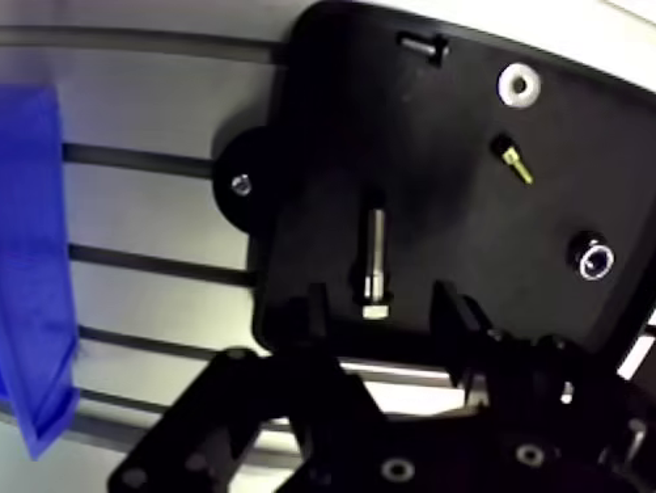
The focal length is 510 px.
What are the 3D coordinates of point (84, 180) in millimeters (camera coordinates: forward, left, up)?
(197, 104, 29)

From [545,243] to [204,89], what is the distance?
16.0 cm

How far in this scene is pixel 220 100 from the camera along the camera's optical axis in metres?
0.18

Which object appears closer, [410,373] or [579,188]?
[579,188]

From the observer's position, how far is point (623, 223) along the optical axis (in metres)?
0.21

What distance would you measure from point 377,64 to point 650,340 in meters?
0.23

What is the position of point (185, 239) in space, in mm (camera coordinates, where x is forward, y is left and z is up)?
(213, 62, 3)

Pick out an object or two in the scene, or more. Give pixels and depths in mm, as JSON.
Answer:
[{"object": "shiny round nut", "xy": [595, 256], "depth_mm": 210}, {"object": "small brass screw", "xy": [513, 159], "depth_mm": 185}, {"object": "black tray", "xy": [443, 249], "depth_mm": 214}, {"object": "small dark screw", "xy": [423, 43], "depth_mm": 164}, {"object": "white washer", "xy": [517, 87], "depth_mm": 179}]

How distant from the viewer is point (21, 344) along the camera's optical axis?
0.17m

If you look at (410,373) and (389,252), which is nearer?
(389,252)

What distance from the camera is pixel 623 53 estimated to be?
0.17 m

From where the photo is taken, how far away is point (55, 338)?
207mm

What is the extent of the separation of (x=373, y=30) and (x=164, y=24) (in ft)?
0.25

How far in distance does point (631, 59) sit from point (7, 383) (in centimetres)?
28.2

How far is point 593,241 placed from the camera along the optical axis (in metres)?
0.20

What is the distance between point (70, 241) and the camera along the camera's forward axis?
0.21 m

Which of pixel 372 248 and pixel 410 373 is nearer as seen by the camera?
pixel 372 248

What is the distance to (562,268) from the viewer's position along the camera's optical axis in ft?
0.72
